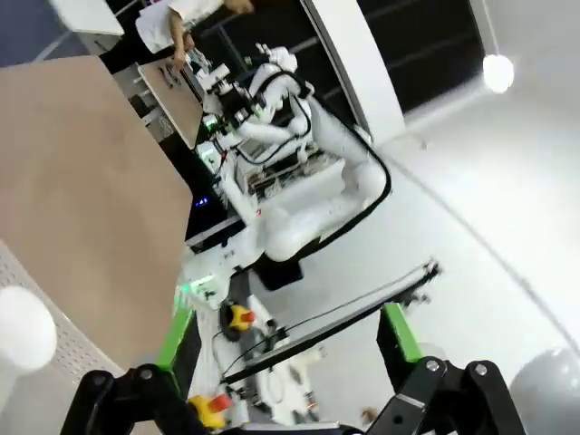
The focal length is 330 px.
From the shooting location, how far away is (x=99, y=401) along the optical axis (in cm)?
7.8

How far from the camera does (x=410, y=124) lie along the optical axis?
5161 millimetres

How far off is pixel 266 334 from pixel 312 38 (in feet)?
15.41

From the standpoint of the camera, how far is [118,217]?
597mm

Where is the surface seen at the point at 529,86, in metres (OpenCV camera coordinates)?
(4.296, -2.432, 4.336)

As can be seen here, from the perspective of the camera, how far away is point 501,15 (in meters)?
4.02

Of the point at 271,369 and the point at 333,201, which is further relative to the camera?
the point at 271,369

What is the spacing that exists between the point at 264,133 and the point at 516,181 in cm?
314.5

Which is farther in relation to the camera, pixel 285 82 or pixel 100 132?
pixel 285 82

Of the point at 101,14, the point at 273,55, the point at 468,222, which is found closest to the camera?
the point at 101,14

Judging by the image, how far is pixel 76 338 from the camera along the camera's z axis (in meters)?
0.28

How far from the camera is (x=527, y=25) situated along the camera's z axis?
11.862ft

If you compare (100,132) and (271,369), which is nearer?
(100,132)

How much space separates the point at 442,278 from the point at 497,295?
0.58m

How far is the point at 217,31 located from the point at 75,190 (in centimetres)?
479.6

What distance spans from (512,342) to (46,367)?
297.1 cm

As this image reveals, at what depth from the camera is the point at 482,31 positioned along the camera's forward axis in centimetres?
465.0

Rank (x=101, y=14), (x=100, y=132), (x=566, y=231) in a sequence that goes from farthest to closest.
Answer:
(x=566, y=231) > (x=101, y=14) > (x=100, y=132)

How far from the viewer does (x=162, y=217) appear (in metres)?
0.80

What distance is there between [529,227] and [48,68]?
3.81 meters

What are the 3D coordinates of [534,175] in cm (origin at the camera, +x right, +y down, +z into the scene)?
(298.6, -58.1, 316.3)

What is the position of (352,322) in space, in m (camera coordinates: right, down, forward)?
(0.168, 0.256, 0.813)

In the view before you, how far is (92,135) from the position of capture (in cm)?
62.7
